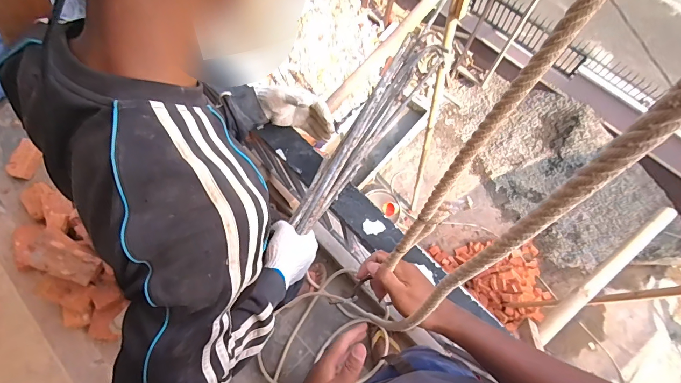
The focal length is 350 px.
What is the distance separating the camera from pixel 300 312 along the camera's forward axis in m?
1.41

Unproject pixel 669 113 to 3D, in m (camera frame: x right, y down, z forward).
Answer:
(0.121, -0.029, 0.128)

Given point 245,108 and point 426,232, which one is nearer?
point 426,232

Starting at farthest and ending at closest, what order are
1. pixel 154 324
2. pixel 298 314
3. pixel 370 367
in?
pixel 298 314 → pixel 370 367 → pixel 154 324

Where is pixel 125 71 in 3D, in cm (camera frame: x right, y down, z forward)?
(-17.5, -9.7, 28.3)

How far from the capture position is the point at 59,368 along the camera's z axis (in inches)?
55.32

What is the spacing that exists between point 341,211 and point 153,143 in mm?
378

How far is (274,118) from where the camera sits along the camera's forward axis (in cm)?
64.9

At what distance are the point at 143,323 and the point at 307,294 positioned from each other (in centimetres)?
111.0

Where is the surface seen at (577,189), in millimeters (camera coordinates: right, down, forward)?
(117, -1, 171)

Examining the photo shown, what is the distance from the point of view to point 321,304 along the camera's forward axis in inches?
55.44

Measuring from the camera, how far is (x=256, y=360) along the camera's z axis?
1368mm

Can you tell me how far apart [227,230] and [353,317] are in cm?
123.6

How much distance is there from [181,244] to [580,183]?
266 mm

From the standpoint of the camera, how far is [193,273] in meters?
0.28

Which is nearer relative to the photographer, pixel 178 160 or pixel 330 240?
pixel 178 160

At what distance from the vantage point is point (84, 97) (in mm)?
297

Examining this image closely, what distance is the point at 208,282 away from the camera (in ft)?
0.95

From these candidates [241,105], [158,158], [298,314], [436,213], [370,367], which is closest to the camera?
[158,158]

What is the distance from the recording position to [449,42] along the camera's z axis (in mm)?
2232

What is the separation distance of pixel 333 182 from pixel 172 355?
368 millimetres

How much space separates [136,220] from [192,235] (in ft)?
0.15

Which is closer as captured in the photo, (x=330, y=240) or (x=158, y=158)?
(x=158, y=158)
